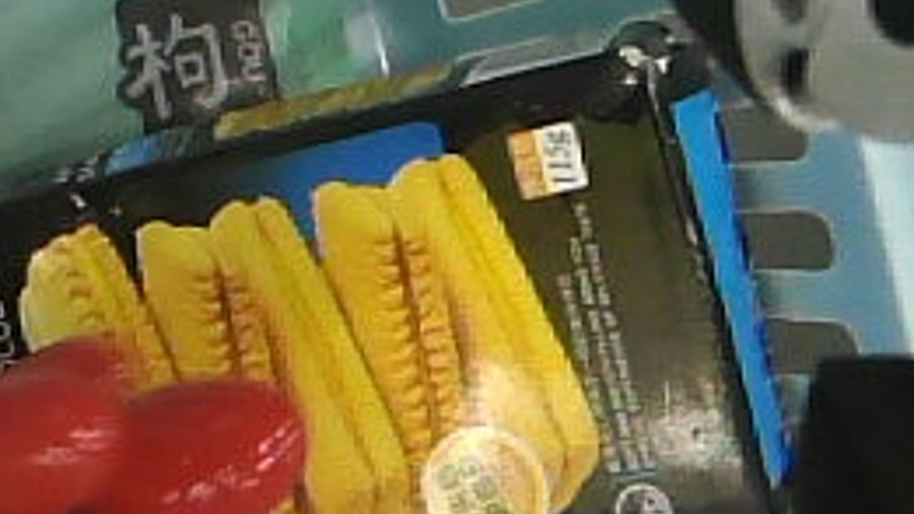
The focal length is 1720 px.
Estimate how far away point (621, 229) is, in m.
0.274
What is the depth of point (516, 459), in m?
0.283
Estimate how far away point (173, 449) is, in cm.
27.0
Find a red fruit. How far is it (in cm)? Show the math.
Pixel: (29, 435)
Endpoints: (5, 372), (74, 510)
Size in pixels = √((74 - 5)² + (510 - 372)²) = 154 px
Actual size ≈ 2.4 cm
Distance from the camera = focal length × actual size / size in pixels = 1720 × 2.4 / 154 = 26.8 cm
